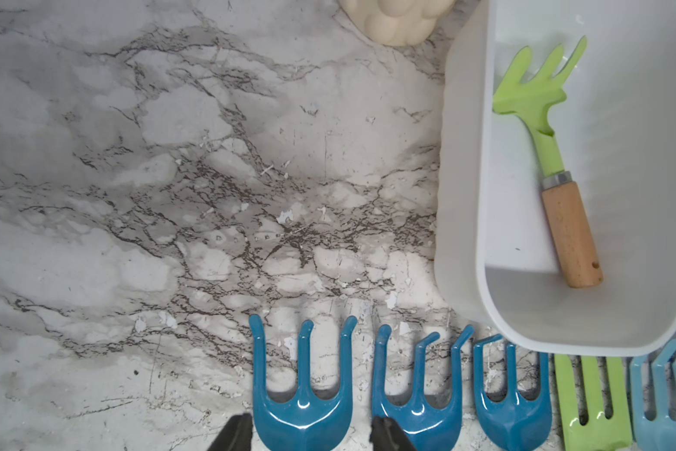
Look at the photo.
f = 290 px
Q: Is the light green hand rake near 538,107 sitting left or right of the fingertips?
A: right
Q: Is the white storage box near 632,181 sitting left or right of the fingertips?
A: right
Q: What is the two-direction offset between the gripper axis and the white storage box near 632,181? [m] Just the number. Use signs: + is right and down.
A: (0.247, -0.042)
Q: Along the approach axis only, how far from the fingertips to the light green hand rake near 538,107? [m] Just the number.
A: 0.207
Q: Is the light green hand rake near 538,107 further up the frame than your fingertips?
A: yes
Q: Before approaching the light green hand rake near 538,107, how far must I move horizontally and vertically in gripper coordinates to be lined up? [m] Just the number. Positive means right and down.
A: (0.188, -0.088)
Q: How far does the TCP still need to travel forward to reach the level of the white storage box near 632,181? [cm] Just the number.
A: 16.4
